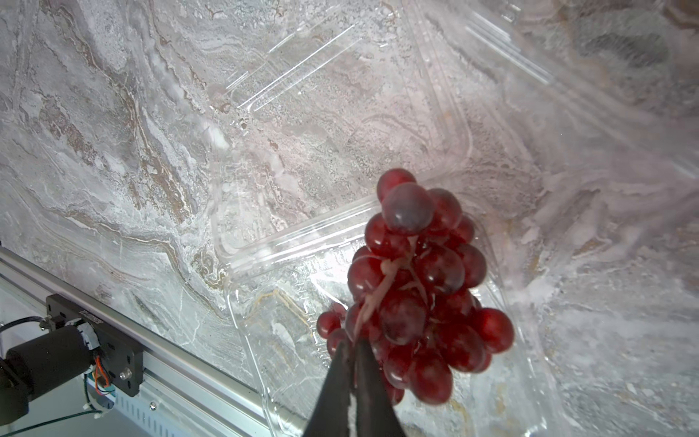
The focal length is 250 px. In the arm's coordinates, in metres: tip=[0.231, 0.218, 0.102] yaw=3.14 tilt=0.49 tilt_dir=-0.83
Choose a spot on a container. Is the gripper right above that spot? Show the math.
Container: pixel (338, 88)
Spot straight below the gripper: (393, 273)
Error right in the picture ≈ -0.042 m
Error up in the picture ≈ 0.126 m
Picture right, in the arm's axes = (cos(yaw), sin(yaw)) = (cos(3.14), sin(3.14)) = (-1.000, 0.002)
Picture up, in the arm's axes = (-sin(yaw), cos(yaw)) = (-0.002, -1.000)
Move = error right × picture right + error up × picture up = -0.042 × (-1.000, 0.002) + 0.126 × (-0.002, -1.000) = (0.042, -0.126) m
New position = tip + move = (0.231, 0.218) + (0.042, -0.126) = (0.273, 0.092) m
Distance to move = √(0.042² + (-0.126)²) = 0.133 m
Lined up (within 0.02 m)? 0.133 ≥ 0.02, so no
